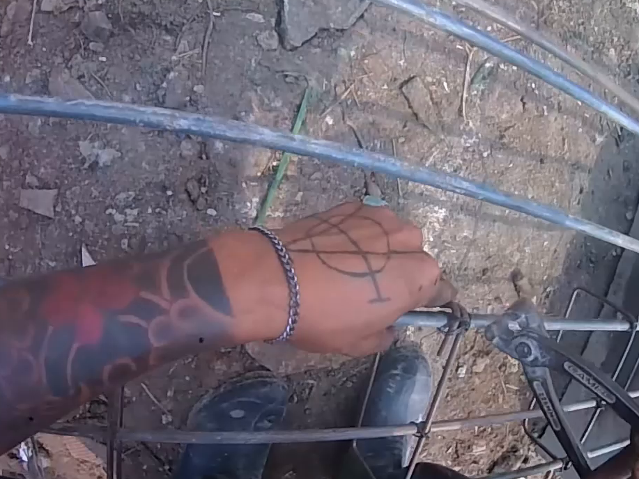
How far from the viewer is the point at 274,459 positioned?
521 millimetres

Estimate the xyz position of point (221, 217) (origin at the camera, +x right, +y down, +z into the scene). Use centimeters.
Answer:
(-9.6, -2.2, 41.7)

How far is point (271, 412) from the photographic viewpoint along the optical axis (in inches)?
17.78

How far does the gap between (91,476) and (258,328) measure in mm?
495

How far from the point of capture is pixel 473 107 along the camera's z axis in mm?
444

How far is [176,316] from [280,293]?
4.4cm

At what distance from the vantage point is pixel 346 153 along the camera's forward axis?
0.206 m

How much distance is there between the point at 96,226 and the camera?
375 millimetres

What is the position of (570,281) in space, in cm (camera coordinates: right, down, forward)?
(40.6, 6.3, 61.2)

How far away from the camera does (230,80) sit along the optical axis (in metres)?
0.378

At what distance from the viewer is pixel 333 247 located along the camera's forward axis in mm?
196

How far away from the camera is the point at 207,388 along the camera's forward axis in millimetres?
452

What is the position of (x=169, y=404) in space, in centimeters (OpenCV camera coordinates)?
(-18.1, 18.6, 45.4)

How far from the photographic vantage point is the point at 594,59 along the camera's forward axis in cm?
48.2

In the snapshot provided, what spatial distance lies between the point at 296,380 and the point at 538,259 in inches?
14.50
